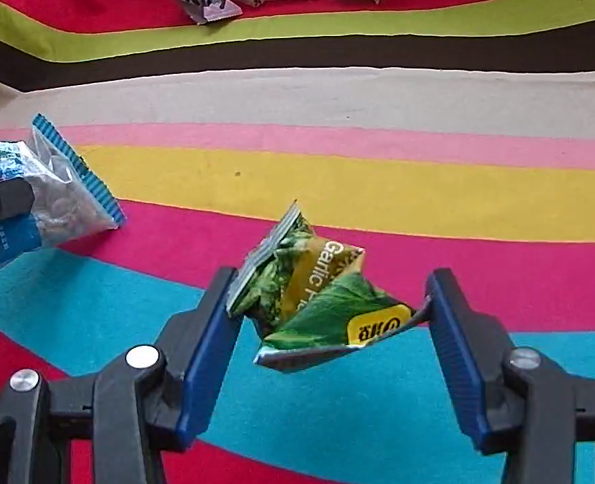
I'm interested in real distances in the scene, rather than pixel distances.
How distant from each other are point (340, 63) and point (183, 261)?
170 mm

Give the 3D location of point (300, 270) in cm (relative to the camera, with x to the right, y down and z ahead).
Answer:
(0.1, 0.7, 11.1)

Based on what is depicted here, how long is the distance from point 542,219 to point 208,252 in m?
0.158

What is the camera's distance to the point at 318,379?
0.517 feet

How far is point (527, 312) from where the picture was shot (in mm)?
150

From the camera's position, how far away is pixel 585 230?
0.160 metres

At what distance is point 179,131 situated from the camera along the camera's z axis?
10.58 inches

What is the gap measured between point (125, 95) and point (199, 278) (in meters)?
0.205

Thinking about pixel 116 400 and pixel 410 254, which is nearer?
pixel 116 400

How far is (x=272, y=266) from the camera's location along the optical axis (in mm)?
112

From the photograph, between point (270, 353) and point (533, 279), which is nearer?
point (270, 353)

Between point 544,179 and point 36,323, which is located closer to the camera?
point 544,179

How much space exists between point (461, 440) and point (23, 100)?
0.489m

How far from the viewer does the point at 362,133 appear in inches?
8.95

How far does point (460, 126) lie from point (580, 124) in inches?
2.82

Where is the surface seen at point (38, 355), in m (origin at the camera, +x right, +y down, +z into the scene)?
(-0.137, 0.065, 0.192)

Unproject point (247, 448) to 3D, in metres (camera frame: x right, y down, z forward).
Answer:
(-0.020, 0.079, 0.148)

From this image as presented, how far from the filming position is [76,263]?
222 mm

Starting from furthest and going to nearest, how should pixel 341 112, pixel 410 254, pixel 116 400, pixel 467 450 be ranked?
pixel 341 112, pixel 410 254, pixel 467 450, pixel 116 400

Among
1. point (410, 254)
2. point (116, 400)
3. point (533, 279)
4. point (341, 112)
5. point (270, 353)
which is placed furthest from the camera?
point (341, 112)

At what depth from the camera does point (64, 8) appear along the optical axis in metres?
0.404

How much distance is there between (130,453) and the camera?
59 mm

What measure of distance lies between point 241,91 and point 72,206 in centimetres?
14.0
